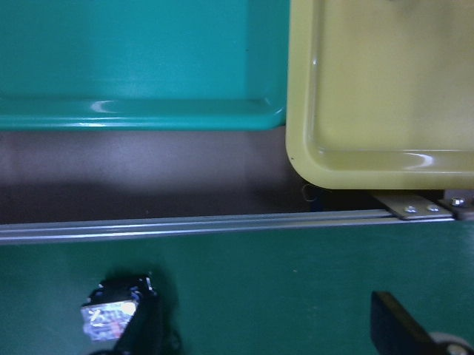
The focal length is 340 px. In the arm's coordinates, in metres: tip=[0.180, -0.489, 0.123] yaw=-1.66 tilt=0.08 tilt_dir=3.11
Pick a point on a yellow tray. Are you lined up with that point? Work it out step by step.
Yellow tray: pixel (381, 115)
Spot straight below the gripper: (256, 249)
Gap right in the image ≈ 0.100 m
Gap up in the image ≈ 0.081 m
Image right, in the arm's axes = (cos(yaw), sin(yaw)) = (cos(-1.66), sin(-1.66)) = (-0.089, -0.996)
Image up, in the arm's axes = (-sin(yaw), cos(yaw)) = (0.996, -0.089)
Move = gap right * image right + gap up * image up = 0.100 * (-0.089, -0.996) + 0.081 * (0.996, -0.089) = (0.072, -0.107) m
Target = tip + move = (0.180, -0.489) + (0.072, -0.107) = (0.252, -0.596) m
Length of the move = sqrt(0.072^2 + (-0.107)^2) = 0.129 m
Lined up (within 0.02 m)? 0.129 >= 0.02, so no
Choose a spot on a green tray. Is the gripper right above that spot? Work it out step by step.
Green tray: pixel (106, 64)
Spot straight below the gripper: (256, 249)
Gap right in the image ≈ -0.106 m
Gap up in the image ≈ 0.123 m
Image right, in the arm's axes = (cos(yaw), sin(yaw)) = (cos(-1.66), sin(-1.66)) = (-0.089, -0.996)
Image up, in the arm's axes = (-sin(yaw), cos(yaw)) = (0.996, -0.089)
Move = gap right * image right + gap up * image up = -0.106 * (-0.089, -0.996) + 0.123 * (0.996, -0.089) = (0.132, 0.095) m
Target = tip + move = (0.180, -0.489) + (0.132, 0.095) = (0.312, -0.394) m
Length of the move = sqrt(0.132^2 + 0.095^2) = 0.163 m
Lined up (within 0.02 m)? 0.163 >= 0.02, so no
